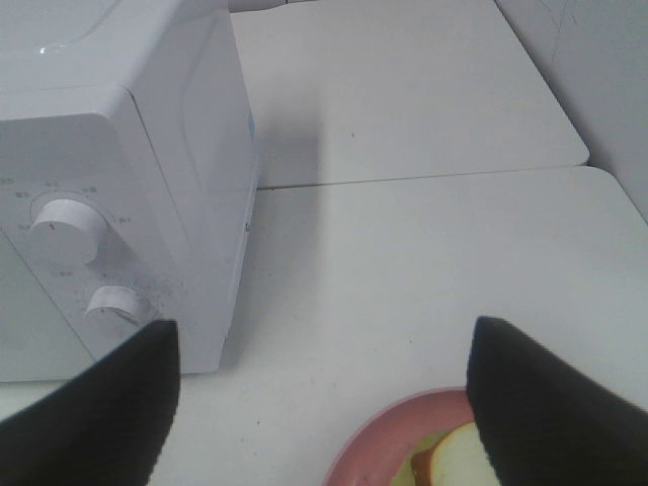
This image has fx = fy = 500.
the sandwich at (x=458, y=463) side relative to gripper (left/right) ... right
the plate at (x=385, y=430) sideways correction (cm; positive means right) ... 5
hand-cam up/down offset from the tool axis to the plate at (x=385, y=430) (cm; positive means down) ... 19
end effector to the sandwich at (x=458, y=463) axial (cm) ... 13
TCP to the plate at (x=385, y=430) along tool axis (cm) ... 18
the sandwich at (x=458, y=463) up/down offset (gripper frame) (cm; use signs: + is down) ... 17
